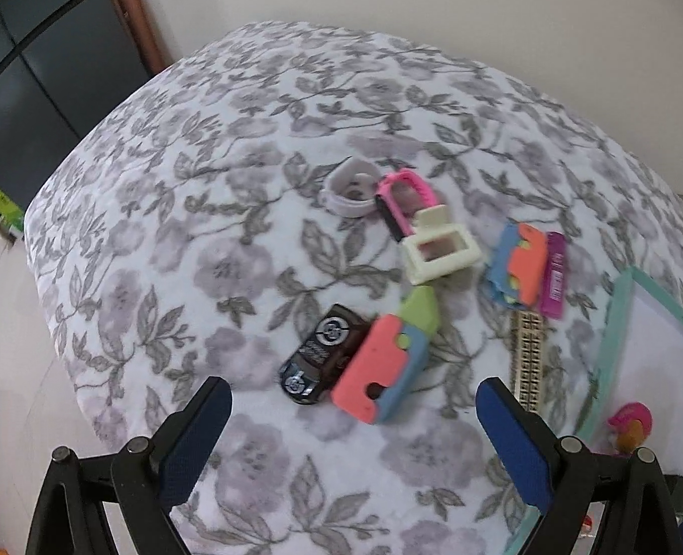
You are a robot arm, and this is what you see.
Operator: How far is the black toy car seen at <322, 353> from where the picture was taken, in metres? Answer in a sentence.
Robot: In this image, the depth of the black toy car seen at <322, 353> is roughly 0.187 meters.
Operator: Find the distance between the pink-and-blue block seen at <383, 375> and the camera. [metres] Answer in a sentence.
Robot: The pink-and-blue block seen at <383, 375> lies at roughly 0.185 meters from the camera.
Operator: Distance between the woven strip seen at <528, 355> and the orange-and-blue block seen at <519, 270> please
[metres] Answer in a sentence.
Robot: The segment joining the woven strip seen at <528, 355> and the orange-and-blue block seen at <519, 270> has a length of 0.064 meters.
Operator: What's the depth to the cream clip seen at <440, 250>, in metres? Answer in a sentence.
Robot: The estimated depth of the cream clip seen at <440, 250> from the camera is 0.212 meters.
Operator: need distance the purple tube seen at <554, 274> to the black toy car seen at <322, 353>
[metres] Answer in a sentence.
Robot: Measured point to point, the purple tube seen at <554, 274> and the black toy car seen at <322, 353> are 0.194 meters apart.
Operator: distance from camera to the orange-and-blue block seen at <519, 270>, in metres? Answer in a sentence.
Robot: In camera coordinates, the orange-and-blue block seen at <519, 270> has a depth of 0.205 meters.
